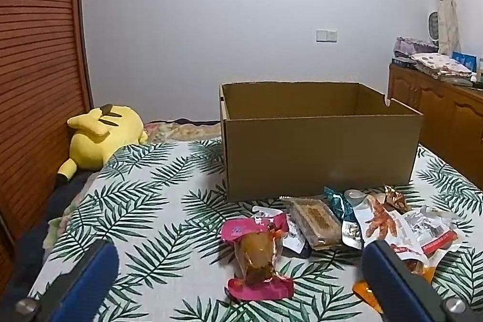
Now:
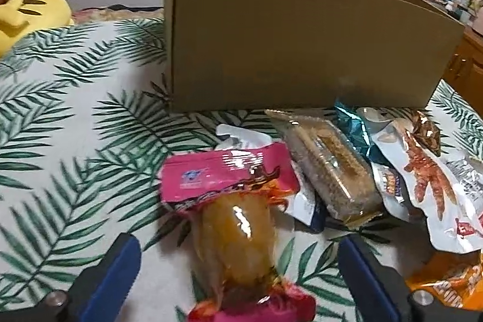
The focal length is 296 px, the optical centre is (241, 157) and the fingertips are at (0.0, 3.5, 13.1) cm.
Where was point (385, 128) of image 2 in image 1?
[362, 201]
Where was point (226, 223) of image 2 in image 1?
[250, 243]
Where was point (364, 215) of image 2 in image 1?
[326, 244]
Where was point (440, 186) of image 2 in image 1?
[386, 228]
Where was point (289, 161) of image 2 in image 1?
[287, 221]
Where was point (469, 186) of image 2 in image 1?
[417, 226]
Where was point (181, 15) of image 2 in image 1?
[231, 150]
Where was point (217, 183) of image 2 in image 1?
[249, 232]
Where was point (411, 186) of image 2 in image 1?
[364, 230]
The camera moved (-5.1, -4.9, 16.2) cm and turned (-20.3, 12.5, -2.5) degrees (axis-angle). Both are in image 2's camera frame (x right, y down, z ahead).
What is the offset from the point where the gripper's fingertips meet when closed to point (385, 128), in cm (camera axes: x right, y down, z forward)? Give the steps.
Same point in image 1: (362, 201)
Lens distortion: significant, but it mostly cancels in the depth
With the camera's turn undone = (362, 201) rotated by (20.3, -12.5, 2.5) degrees = (292, 99)
Shift in x = 292 - 385 = -93 px
Pixels from centre = 292 - 241 = 51 px
Depth = (focal length * move right - pixels from centre * move ahead) / shift = (296 * (-5.1) - 51 * 16.2) / (-93) = (-1509.6 - 826.2) / (-93) = -2335.8 / (-93) = 25.1 cm
Right of the camera ≈ 13.4 cm
Down from the camera ≈ -2.7 cm
Offset = (right, down, depth) - fingertips = (13.4, -2.7, 25.1) - (0.0, 3.5, 13.1) = (13.4, -6.2, 12.0) cm
Is that point where the fingertips would close? no
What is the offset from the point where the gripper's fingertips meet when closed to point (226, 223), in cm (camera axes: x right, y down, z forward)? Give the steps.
Same point in image 1: (250, 243)
Lens distortion: small
With the camera's turn undone = (250, 243) rotated by (20.3, -12.5, 2.5) degrees = (184, 135)
Shift in y = 135 - 223 = -88 px
Pixels from centre = 135 - 157 = -22 px
Depth = (focal length * move down - pixels from centre * move ahead) / shift = (296 * (-4.9) - (-22) * 16.2) / (-88) = (-1450.4 - (-356.4)) / (-88) = -1094 / (-88) = 12.4 cm
Right of the camera = (x - centre x) * depth / focal length = (226 - 241) * 12.4 / 296 = -0.6 cm
Down from the camera = (y - centre y) * depth / focal length = (223 - 157) * 12.4 / 296 = 2.8 cm
Offset = (right, down, depth) - fingertips = (-0.6, 2.8, 12.4) - (0.0, 3.5, 13.1) = (-0.6, -0.7, -0.7) cm
Is that point where the fingertips would close? yes
